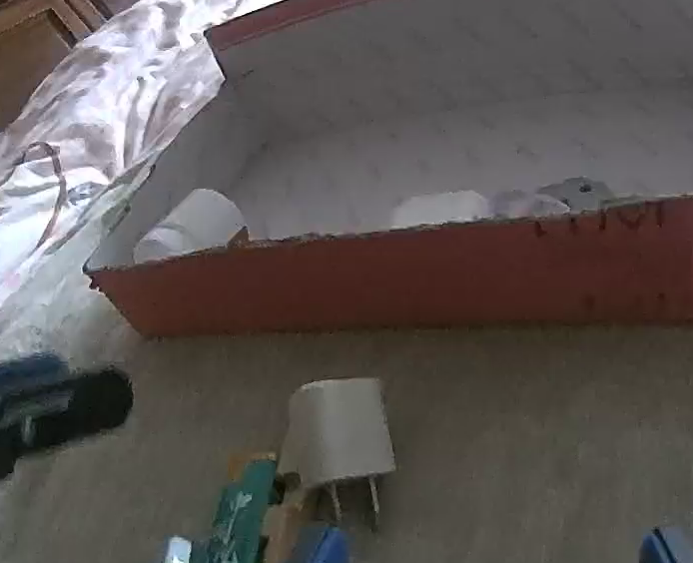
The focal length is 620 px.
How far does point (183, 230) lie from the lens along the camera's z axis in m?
0.274

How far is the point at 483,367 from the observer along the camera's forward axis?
19.8cm

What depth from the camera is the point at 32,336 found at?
0.342 metres

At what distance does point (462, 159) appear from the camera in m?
0.290

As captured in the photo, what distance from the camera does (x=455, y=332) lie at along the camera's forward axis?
0.214m

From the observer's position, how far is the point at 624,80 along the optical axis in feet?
0.929

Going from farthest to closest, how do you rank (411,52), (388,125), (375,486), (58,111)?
(58,111) > (388,125) > (411,52) > (375,486)

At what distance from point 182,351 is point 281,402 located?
0.074m

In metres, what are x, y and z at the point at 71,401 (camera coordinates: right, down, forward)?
(-0.075, 0.029, 0.151)

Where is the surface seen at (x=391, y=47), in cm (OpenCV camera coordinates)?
(2.0, -13.0, 32.2)

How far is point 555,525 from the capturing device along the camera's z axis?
148 millimetres

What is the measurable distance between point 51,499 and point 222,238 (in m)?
0.145

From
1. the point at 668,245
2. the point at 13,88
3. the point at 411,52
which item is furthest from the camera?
the point at 13,88

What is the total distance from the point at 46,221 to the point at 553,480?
546mm

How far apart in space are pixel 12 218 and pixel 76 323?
279 millimetres

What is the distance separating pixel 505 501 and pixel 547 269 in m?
0.071

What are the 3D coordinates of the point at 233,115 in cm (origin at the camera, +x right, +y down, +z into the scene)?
(-7.5, -10.6, 37.6)

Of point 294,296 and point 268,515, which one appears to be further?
point 294,296

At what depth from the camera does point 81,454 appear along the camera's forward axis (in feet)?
0.858

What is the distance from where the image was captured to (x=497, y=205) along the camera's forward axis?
250mm

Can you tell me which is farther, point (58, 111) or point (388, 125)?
point (58, 111)

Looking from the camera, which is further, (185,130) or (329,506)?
(185,130)

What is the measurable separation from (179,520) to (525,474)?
127 mm
